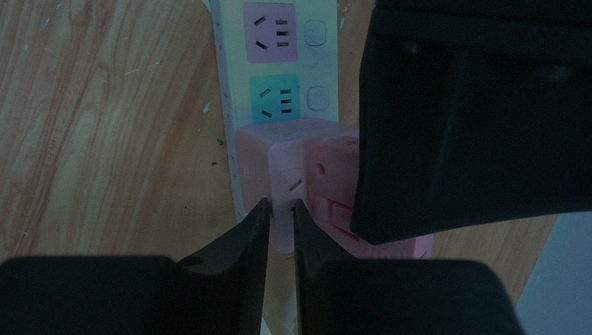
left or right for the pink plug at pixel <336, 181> Right
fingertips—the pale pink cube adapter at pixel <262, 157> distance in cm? Around 2.5 cm
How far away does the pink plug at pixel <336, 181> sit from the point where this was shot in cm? Around 13.3 cm
